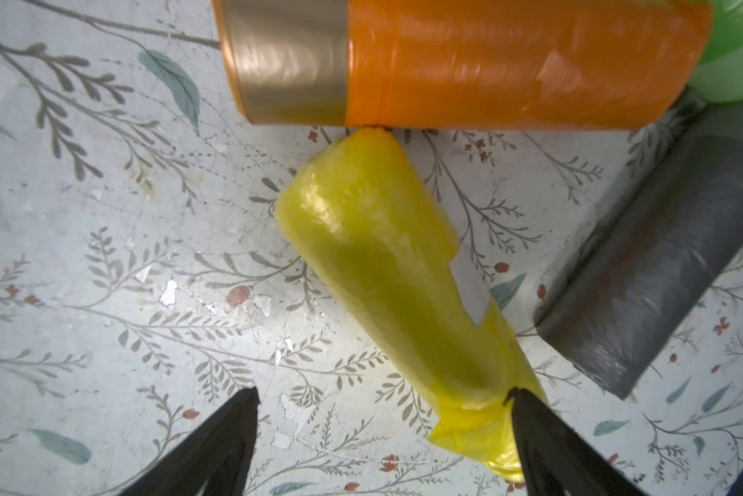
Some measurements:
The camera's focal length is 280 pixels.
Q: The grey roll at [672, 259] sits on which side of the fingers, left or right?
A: Right
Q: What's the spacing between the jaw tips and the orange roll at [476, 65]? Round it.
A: 10 centimeters
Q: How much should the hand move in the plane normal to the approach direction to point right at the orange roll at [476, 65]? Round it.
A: Right 2 centimeters and up 9 centimeters
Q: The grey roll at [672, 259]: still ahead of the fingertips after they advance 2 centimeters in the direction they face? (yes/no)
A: Yes
